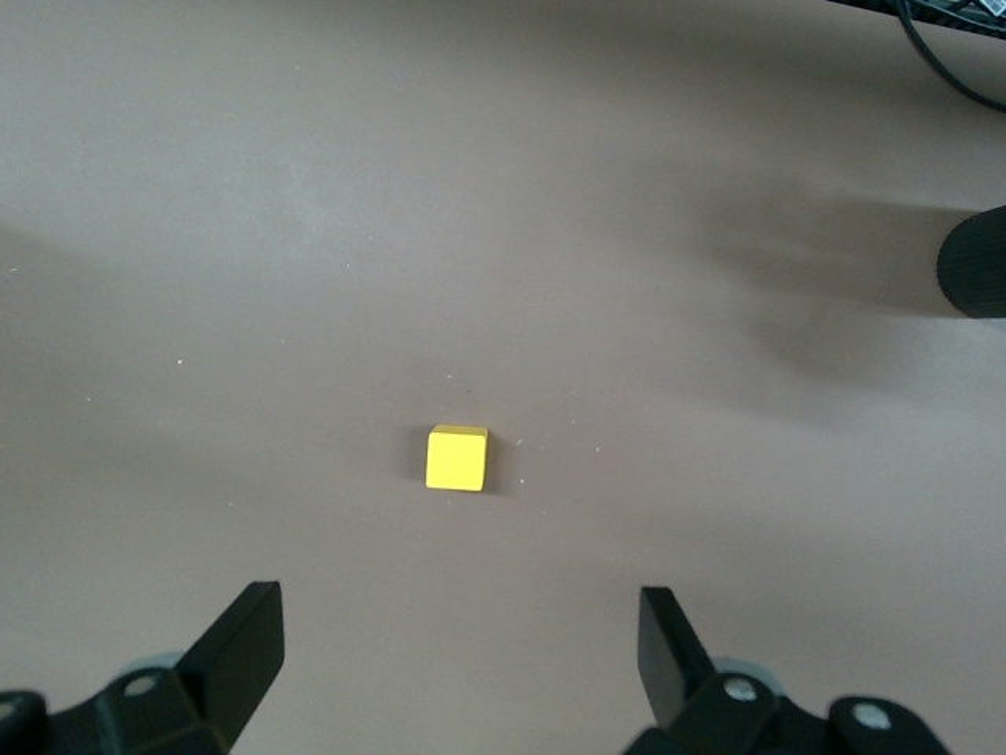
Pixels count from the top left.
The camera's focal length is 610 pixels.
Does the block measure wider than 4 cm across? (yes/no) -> Yes.
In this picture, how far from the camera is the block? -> 53 cm.
